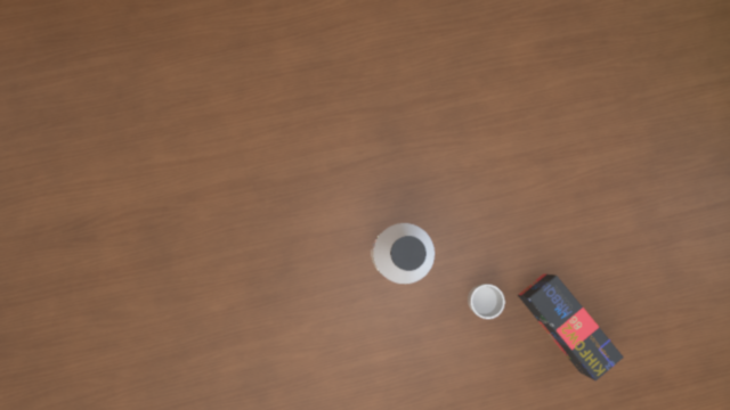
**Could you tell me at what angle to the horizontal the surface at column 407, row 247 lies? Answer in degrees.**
0

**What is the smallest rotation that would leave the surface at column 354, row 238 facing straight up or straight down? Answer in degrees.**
0

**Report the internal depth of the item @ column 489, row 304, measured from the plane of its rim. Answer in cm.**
2.1

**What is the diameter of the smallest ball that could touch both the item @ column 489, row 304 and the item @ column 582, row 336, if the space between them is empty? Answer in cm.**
2.2

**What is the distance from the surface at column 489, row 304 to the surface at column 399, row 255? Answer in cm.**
18.4

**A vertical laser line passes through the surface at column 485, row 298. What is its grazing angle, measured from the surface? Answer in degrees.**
90

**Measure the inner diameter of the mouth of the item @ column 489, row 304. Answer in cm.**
3.3

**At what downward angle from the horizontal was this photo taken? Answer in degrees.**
84

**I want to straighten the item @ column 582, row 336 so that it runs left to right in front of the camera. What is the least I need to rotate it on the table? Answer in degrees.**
52

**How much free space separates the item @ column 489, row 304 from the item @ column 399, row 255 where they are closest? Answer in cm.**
6.2

